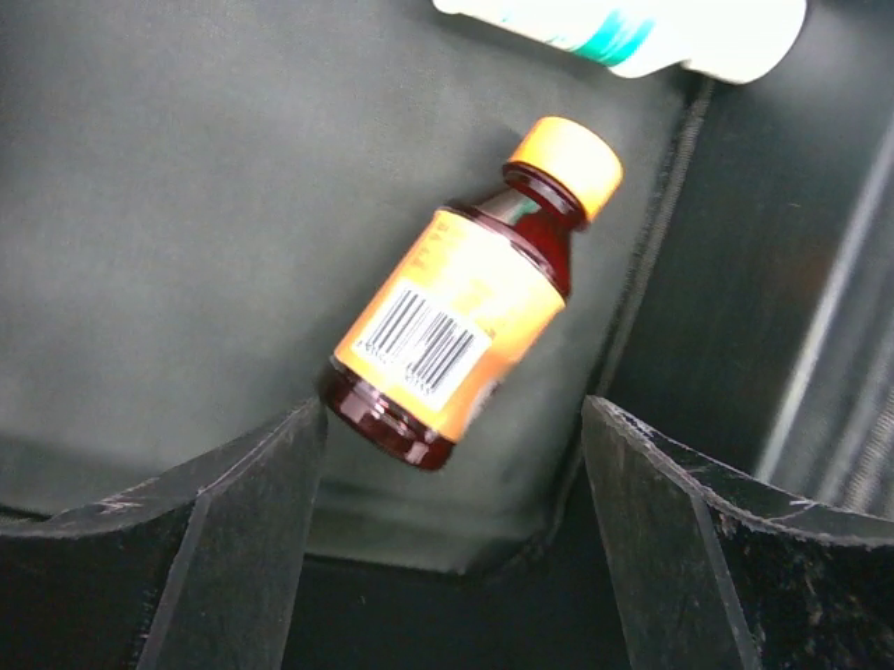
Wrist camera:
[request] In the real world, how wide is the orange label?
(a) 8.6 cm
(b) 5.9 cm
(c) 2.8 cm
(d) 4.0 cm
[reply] d
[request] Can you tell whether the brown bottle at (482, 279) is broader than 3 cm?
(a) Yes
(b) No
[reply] a
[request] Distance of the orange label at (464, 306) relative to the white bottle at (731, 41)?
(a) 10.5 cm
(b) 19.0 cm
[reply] a
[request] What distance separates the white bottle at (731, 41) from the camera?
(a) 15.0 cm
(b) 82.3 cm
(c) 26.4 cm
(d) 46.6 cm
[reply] a
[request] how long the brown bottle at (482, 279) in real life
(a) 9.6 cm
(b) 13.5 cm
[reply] a
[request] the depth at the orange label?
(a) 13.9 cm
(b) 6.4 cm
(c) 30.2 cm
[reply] a
